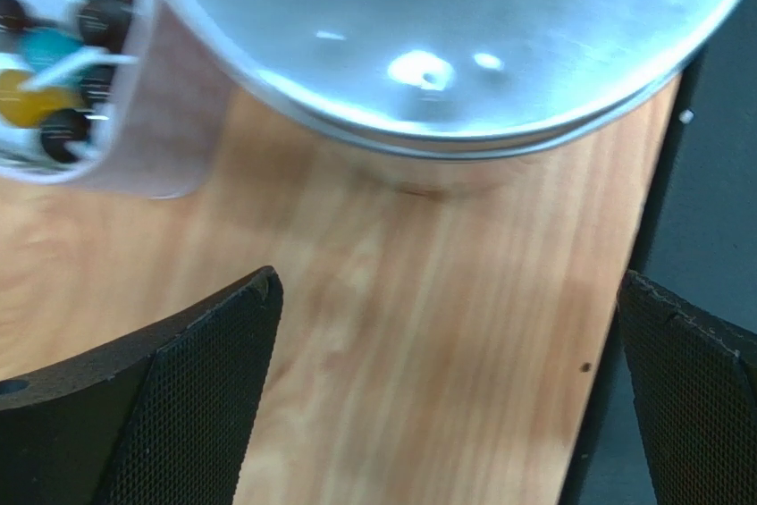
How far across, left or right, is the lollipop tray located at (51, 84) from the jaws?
Left by 10.4 cm.

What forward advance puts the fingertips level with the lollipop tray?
4.0 cm.

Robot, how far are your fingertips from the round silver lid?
9.3 cm.

